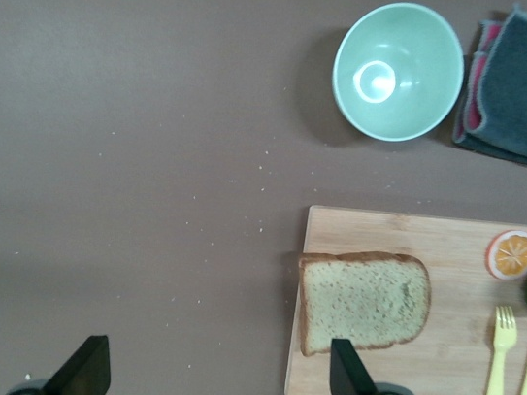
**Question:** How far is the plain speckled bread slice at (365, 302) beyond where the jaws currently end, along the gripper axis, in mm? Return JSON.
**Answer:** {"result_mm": 231}

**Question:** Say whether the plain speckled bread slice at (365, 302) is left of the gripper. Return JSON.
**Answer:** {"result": false}

